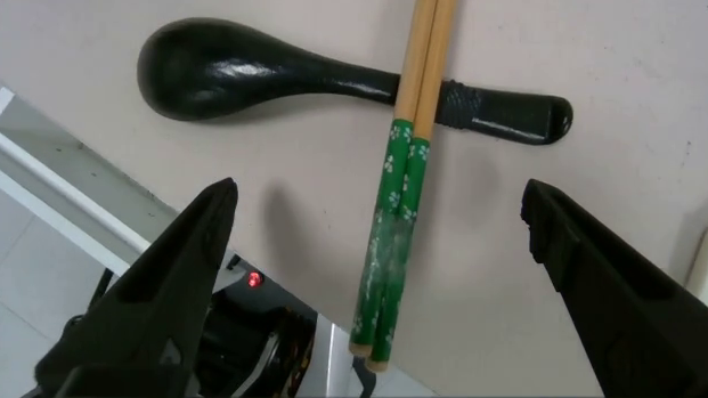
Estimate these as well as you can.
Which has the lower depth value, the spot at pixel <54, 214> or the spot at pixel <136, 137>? Between the spot at pixel <54, 214> and the spot at pixel <136, 137>, the lens is nearest to the spot at pixel <136, 137>.
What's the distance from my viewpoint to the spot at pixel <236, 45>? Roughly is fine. In this image, the depth of the spot at pixel <236, 45> is roughly 126mm.
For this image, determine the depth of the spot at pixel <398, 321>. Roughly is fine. The camera sees the spot at pixel <398, 321> at a depth of 142mm.
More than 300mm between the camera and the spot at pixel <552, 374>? nope
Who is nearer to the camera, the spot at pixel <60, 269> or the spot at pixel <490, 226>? From the camera's viewpoint, the closer of the spot at pixel <60, 269> and the spot at pixel <490, 226> is the spot at pixel <490, 226>.
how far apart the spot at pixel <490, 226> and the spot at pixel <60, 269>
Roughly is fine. Straight-line distance, the spot at pixel <490, 226> to the spot at pixel <60, 269>: 1192mm.
